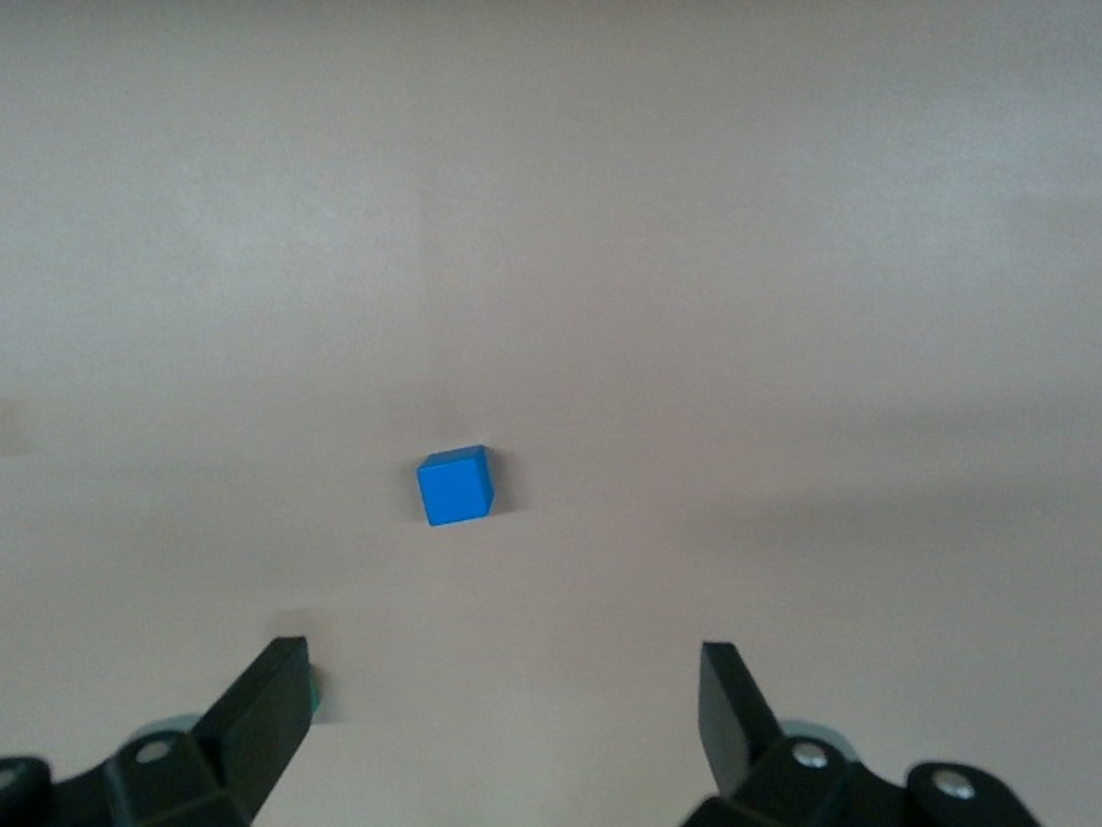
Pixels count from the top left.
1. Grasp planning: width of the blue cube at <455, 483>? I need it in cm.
5.6
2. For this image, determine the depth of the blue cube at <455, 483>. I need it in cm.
52.6
